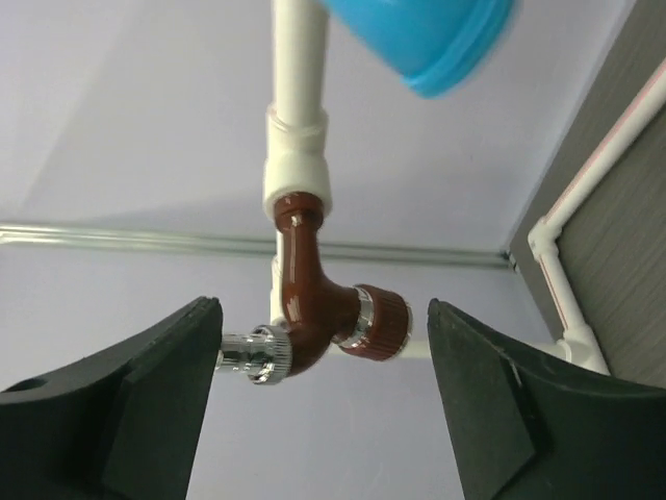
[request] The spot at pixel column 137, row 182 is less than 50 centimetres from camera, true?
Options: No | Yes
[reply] No
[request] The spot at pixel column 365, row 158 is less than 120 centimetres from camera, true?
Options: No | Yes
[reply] Yes
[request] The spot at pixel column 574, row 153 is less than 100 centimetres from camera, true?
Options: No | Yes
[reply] Yes
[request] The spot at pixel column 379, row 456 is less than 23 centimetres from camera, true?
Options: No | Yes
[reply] No
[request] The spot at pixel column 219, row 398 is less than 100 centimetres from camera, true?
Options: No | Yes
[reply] Yes
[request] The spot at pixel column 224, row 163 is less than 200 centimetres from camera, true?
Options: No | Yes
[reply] Yes
